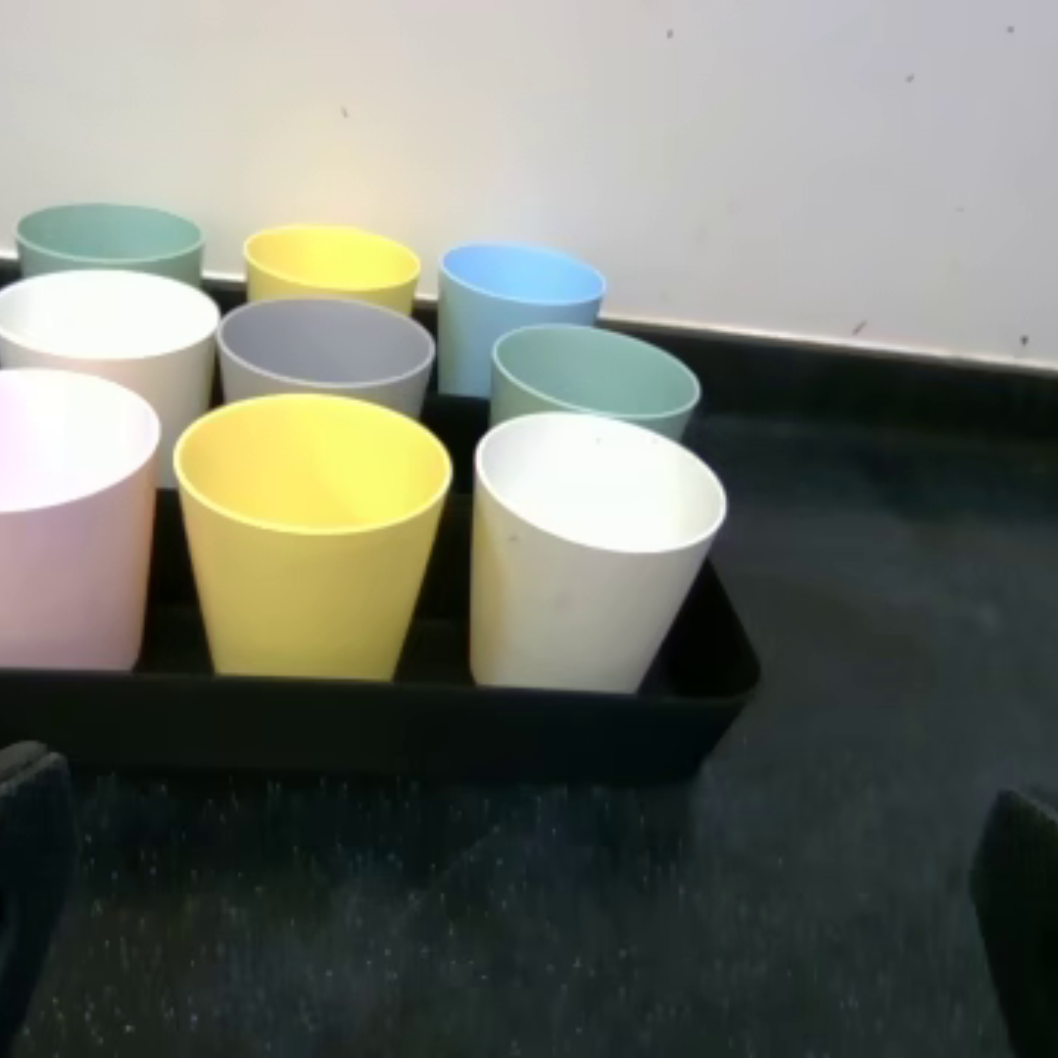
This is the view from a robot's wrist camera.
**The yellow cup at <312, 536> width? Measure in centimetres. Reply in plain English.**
The yellow cup at <312, 536> measures 6.8 centimetres across.

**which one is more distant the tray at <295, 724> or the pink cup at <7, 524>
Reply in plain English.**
Seen from the camera, of the tray at <295, 724> and the pink cup at <7, 524> the further one is the tray.

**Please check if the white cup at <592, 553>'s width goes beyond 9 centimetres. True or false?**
false

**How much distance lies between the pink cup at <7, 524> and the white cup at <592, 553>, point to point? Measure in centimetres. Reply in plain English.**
The real-world distance between the pink cup at <7, 524> and the white cup at <592, 553> is approximately 14.9 centimetres.

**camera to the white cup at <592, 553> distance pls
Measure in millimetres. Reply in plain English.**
From the viewpoint of this photo, the white cup at <592, 553> is 260 millimetres away.

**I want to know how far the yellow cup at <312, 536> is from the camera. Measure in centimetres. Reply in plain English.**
The depth of the yellow cup at <312, 536> is 24.1 centimetres.

